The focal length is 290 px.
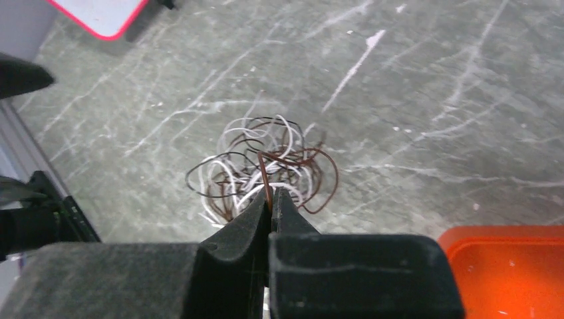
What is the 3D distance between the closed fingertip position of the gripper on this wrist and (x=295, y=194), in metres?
0.155

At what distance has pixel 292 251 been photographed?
0.106 ft

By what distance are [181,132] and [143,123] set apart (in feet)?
0.231

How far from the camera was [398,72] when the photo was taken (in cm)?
27.4

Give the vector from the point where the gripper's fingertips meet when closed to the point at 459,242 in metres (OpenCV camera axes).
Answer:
(0.124, 0.040, 0.048)

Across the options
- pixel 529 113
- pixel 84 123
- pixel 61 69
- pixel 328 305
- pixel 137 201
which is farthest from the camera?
pixel 61 69

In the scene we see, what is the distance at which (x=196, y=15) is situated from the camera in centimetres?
37.6

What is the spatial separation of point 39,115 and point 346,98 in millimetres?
534

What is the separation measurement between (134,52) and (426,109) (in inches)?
15.69

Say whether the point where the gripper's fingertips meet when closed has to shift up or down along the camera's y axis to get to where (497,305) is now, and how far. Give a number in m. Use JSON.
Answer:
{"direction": "down", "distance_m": 0.099}

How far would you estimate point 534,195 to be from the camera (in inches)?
8.90

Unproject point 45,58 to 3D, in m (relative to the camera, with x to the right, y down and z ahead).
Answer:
(-0.427, -0.176, 0.504)

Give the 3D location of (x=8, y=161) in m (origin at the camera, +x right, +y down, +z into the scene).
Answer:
(-0.505, 0.005, 0.517)

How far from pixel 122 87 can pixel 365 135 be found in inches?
14.06

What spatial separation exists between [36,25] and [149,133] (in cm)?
34.1

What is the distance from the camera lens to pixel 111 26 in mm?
390

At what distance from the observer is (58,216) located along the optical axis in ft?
1.412

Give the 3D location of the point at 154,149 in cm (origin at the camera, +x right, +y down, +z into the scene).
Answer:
(-17.8, -1.1, 38.5)

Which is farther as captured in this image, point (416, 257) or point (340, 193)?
point (340, 193)

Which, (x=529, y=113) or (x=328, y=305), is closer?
(x=328, y=305)

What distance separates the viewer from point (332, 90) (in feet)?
0.973

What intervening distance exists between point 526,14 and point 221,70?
0.302m

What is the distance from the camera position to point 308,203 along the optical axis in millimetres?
297

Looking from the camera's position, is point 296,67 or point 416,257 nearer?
point 416,257

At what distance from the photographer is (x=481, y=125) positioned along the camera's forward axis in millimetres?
244

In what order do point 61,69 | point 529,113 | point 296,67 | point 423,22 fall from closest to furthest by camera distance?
point 529,113 < point 423,22 < point 296,67 < point 61,69

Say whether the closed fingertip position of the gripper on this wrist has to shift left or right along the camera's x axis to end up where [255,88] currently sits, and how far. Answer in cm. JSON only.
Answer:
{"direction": "left", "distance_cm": 3.1}
